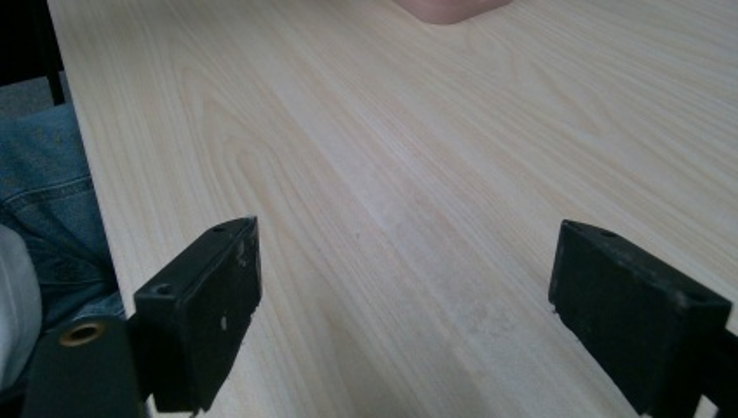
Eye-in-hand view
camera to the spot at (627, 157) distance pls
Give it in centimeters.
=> About 19.3 centimeters
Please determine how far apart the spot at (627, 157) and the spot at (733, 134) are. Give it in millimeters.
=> About 61 millimeters
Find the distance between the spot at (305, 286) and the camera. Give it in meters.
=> About 0.160 meters
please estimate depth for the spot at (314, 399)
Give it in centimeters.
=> About 13.5 centimeters
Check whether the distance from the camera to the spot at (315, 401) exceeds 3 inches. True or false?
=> True
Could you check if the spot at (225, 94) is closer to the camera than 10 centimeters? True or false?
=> False
